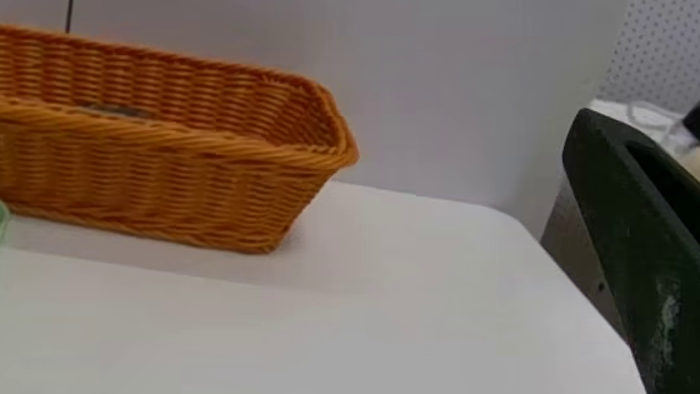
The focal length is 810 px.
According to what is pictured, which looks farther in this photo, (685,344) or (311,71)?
(311,71)

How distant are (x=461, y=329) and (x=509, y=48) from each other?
0.883 ft

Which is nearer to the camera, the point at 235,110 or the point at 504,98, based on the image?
the point at 235,110

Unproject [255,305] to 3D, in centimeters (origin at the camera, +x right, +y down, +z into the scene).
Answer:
(-5.5, 6.3, 47.0)

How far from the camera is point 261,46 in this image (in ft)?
2.13

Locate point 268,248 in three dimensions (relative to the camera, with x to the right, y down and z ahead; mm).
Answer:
(-55, 34, 534)

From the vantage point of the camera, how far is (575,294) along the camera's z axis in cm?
60.4

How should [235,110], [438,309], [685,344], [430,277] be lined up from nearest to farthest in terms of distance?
[685,344] → [438,309] → [430,277] → [235,110]

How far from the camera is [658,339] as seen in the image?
103mm

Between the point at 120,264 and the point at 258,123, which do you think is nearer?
the point at 120,264

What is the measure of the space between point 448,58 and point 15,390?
0.45 meters

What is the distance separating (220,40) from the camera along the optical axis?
2.100 feet

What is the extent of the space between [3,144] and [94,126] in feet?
0.20

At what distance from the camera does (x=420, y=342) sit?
48.6cm

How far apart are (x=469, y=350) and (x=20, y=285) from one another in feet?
0.84

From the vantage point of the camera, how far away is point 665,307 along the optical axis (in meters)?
0.10

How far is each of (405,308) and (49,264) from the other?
218mm

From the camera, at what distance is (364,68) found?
670 mm

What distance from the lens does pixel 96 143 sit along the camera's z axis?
18.09 inches

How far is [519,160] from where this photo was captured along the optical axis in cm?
72.8

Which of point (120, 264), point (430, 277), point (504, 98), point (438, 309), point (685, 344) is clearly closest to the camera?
point (685, 344)

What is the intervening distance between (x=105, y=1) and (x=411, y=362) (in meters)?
0.36

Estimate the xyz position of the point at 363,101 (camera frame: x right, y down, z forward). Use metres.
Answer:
(0.008, -0.078, 0.682)
